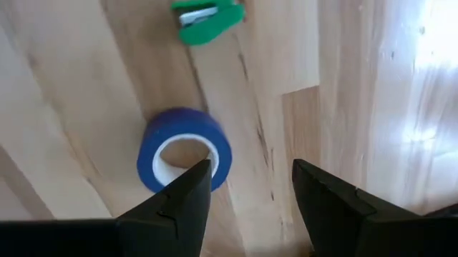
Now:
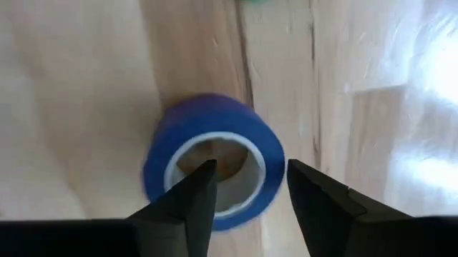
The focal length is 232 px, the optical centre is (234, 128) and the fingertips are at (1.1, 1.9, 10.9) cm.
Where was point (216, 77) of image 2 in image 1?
[179, 95]
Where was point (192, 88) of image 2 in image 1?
[165, 105]
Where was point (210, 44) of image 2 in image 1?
[171, 74]
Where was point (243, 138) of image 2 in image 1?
[201, 137]
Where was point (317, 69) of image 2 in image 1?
[250, 82]
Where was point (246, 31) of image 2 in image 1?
[195, 63]
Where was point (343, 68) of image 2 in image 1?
[269, 80]
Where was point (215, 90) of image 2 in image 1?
[180, 104]
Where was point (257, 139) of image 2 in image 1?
[210, 136]
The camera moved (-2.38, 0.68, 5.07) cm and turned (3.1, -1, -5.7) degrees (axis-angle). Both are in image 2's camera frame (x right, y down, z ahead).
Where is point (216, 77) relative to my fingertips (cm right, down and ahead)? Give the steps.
In image 1: (179, 95)
Lens distortion: small
Corrected for the turn = (179, 95) rotated by (-3.1, 1, 5.7) degrees = (186, 103)
Disparity in x = 186 - 216 = -30 px
Pixels from centre = 186 - 234 = -48 px
Depth = (focal length × move right - pixels from centre × move ahead) / disparity = (232 × (-2.38) - (-48) × 5.07) / (-30) = (-552.16 - (-243.36)) / (-30) = -308.8 / (-30) = 10.3 cm
Right of the camera = (x - centre x) × depth / focal length = (216 - 234) × 10.3 / 232 = -0.8 cm
Down from the camera = (y - centre y) × depth / focal length = (77 - 128) × 10.3 / 232 = -2.3 cm
From the fingertips = (right, down, depth) - fingertips = (-0.8, -2.3, 10.3) - (1.1, 1.9, 10.9) = (-1.9, -4.2, -0.6) cm
Between the fingers? no
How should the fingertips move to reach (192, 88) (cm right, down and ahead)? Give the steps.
In image 1: (165, 105)
Lens distortion: small
Corrected for the turn = (165, 105) rotated by (-3.1, 1, 5.7) degrees = (172, 111)
Disparity in y = 111 - 88 = 23 px
Pixels from centre = 111 - 128 = -17 px
Depth = (focal length × move down - pixels from centre × move ahead) / disparity = (232 × 0.68 - (-17) × 5.07) / 23 = (157.76 - (-86.19)) / 23 = 243.95 / 23 = 10.6 cm
Right of the camera = (x - centre x) × depth / focal length = (192 - 234) × 10.6 / 232 = -1.9 cm
Down from the camera = (y - centre y) × depth / focal length = (88 - 128) × 10.6 / 232 = -1.8 cm
From the fingertips = (right, down, depth) - fingertips = (-1.9, -1.8, 10.6) - (1.1, 1.9, 10.9) = (-3.0, -3.7, -0.3) cm
Between the fingers? no
